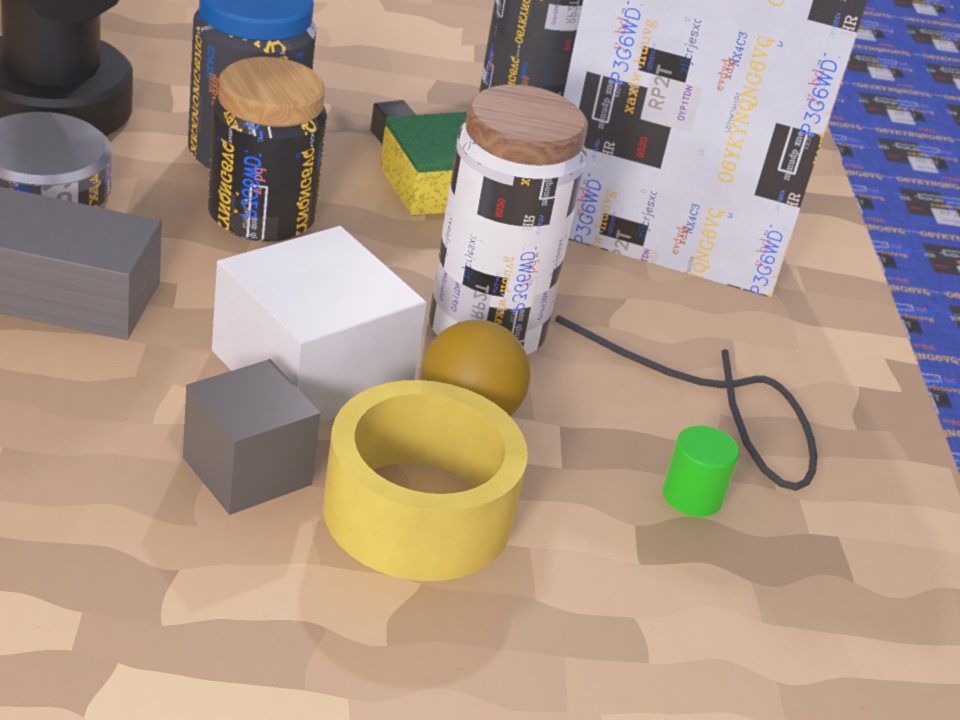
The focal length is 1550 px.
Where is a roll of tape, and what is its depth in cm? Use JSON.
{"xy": [415, 519], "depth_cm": 74.2}
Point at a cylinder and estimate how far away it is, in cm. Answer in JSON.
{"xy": [700, 471], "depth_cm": 81.5}
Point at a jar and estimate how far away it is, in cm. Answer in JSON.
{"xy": [267, 149], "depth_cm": 93.3}
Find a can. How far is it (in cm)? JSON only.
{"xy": [55, 157], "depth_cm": 95.6}
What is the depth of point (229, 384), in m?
0.79
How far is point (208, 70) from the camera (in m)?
0.99
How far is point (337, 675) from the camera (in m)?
0.71
